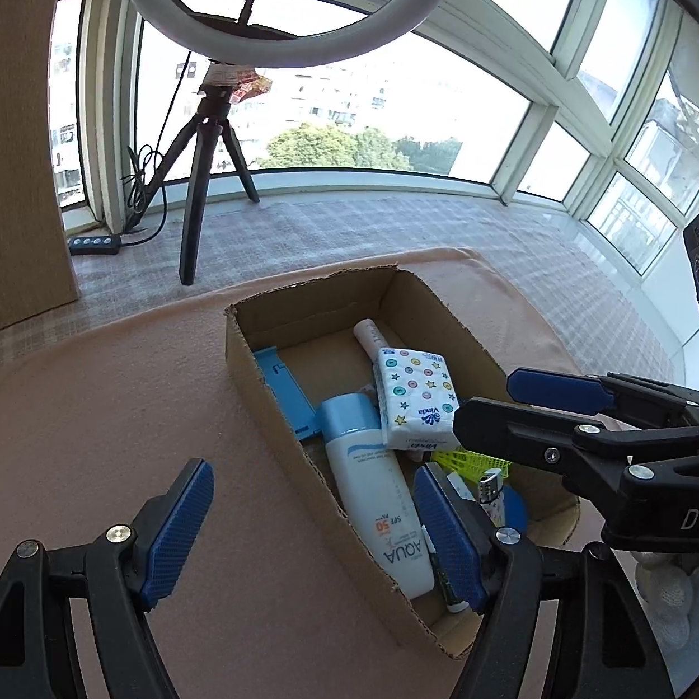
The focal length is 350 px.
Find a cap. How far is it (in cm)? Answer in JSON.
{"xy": [341, 415], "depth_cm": 22.7}
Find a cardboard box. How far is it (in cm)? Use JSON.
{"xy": [307, 319], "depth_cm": 27.9}
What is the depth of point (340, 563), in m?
0.20
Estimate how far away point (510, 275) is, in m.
0.49
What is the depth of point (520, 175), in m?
0.68
